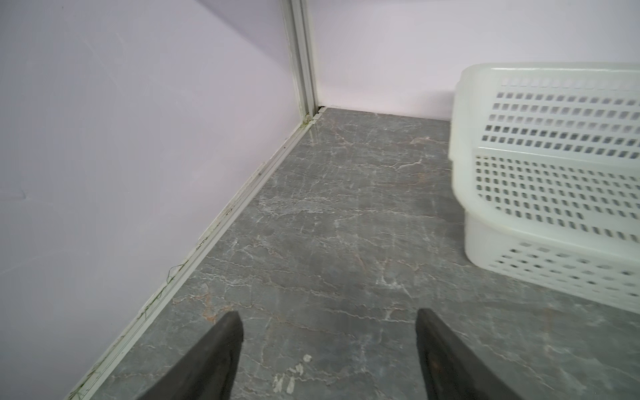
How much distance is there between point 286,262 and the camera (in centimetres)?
25.9

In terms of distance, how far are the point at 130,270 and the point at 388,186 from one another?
1.099 ft

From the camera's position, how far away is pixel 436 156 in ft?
1.133

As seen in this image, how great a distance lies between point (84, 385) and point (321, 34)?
1.822 ft

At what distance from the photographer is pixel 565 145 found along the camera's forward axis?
11.52 inches

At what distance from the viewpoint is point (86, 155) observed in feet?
0.680

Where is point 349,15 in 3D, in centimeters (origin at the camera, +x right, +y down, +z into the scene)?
(4.5, -30.1, 40.0)

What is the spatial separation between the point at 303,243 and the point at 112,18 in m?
0.275

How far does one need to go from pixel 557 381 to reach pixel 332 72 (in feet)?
1.672

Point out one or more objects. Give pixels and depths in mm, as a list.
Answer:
- empty white perforated basket (553, 172): 290 mm

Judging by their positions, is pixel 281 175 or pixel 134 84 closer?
pixel 134 84

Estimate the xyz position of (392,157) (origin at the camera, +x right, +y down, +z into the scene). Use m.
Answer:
(0.109, -0.058, 0.358)

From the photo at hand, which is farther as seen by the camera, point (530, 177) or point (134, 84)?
point (530, 177)

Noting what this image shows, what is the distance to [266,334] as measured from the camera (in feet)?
0.694

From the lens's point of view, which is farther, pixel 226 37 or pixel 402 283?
pixel 226 37

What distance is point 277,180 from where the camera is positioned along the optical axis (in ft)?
1.169

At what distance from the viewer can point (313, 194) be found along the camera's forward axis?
326 millimetres

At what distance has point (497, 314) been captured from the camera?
0.654 feet
